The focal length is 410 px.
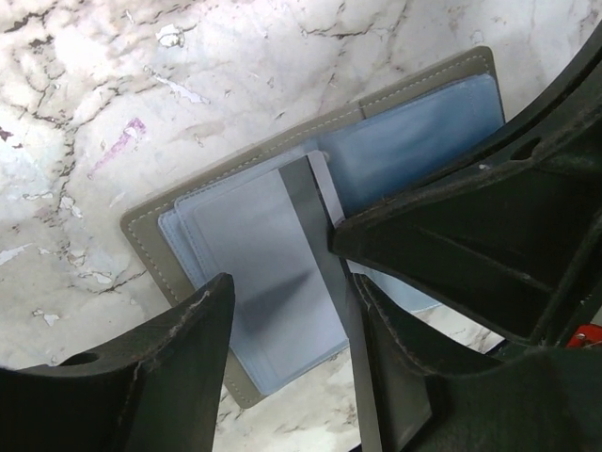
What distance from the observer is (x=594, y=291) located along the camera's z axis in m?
0.109

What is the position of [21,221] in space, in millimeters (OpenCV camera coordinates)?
(-95, -1, 139)

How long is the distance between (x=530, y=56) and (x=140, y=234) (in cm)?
19.2

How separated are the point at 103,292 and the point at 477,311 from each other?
0.136 meters

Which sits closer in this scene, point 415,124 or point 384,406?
point 384,406

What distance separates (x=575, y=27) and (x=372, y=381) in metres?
0.204

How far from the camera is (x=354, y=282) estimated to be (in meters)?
0.131

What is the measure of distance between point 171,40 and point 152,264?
81 millimetres

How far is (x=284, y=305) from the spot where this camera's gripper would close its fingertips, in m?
0.027

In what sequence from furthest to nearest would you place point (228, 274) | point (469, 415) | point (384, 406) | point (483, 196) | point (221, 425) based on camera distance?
point (221, 425) > point (228, 274) > point (483, 196) > point (384, 406) > point (469, 415)

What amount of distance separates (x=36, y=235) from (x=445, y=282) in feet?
0.475

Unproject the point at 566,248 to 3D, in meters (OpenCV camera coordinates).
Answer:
(0.079, 0.007, 0.118)

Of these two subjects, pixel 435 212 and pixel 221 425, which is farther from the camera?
pixel 221 425

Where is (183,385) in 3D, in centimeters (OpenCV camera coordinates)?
(-2.5, 3.4, 8.6)

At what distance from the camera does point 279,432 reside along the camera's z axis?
20.0 cm

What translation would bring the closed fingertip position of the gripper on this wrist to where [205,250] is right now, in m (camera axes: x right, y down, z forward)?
(-0.034, -0.011, 0.010)

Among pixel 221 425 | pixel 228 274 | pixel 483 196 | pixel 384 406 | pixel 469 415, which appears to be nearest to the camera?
pixel 469 415

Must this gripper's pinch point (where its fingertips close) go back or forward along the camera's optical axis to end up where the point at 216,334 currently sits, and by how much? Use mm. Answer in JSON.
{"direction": "back", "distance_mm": 32}

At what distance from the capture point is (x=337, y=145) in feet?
0.539

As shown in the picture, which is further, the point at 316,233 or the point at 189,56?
the point at 316,233

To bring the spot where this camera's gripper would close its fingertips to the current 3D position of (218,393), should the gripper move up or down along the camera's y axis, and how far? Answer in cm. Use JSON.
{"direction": "down", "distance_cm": 2.9}

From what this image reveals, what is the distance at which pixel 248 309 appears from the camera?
16.8 cm

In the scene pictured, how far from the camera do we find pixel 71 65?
132mm

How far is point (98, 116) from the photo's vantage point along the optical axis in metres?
0.139

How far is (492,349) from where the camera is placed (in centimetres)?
23.7

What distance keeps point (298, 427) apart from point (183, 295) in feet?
0.311

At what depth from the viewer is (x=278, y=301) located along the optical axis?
17.1cm
